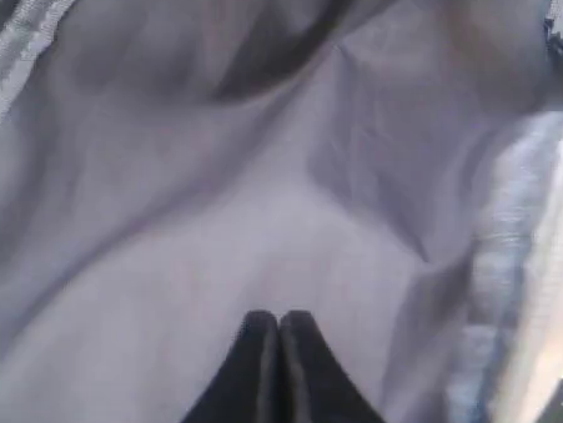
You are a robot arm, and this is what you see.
Prompt: Using depth, how far is point (247,357) from point (74,94) in centimetres?
Response: 14cm

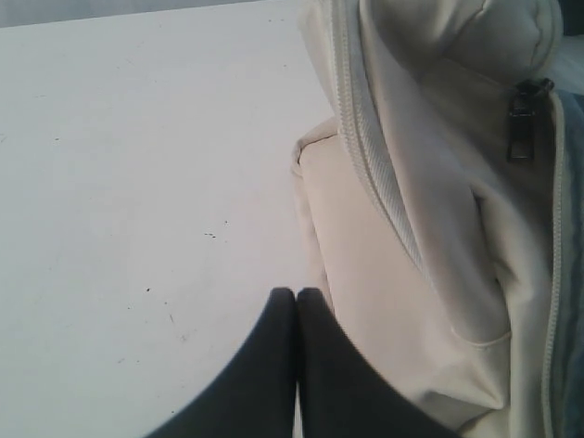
Prompt: Using depth, how far is point (341,199) from point (122,19) in centimetres?
Response: 50cm

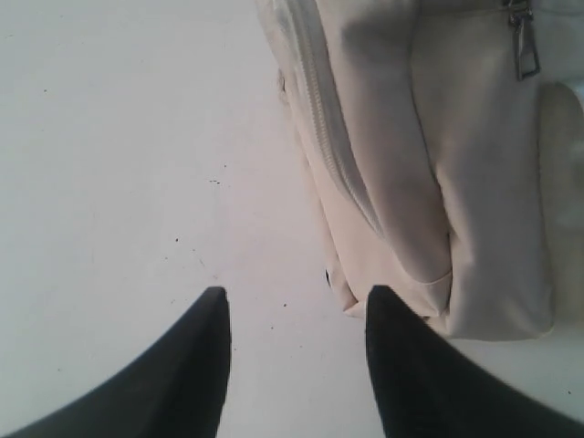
Prompt: Using depth, how far is point (349,127) from point (506,360) in centimetres?
Response: 19cm

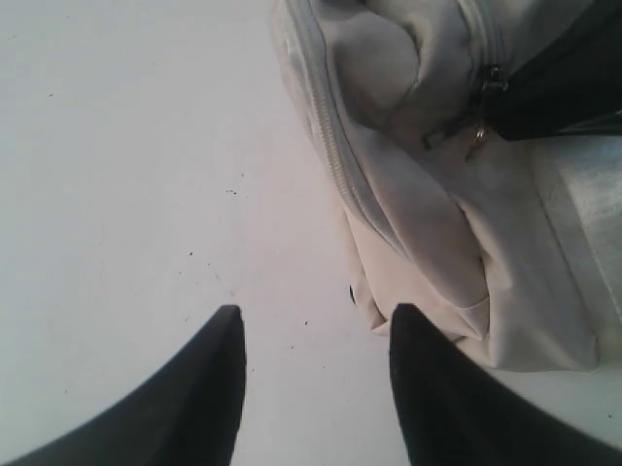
Prompt: Using depth, how far is point (193,101) from point (563,217) in centimetres?
Response: 31cm

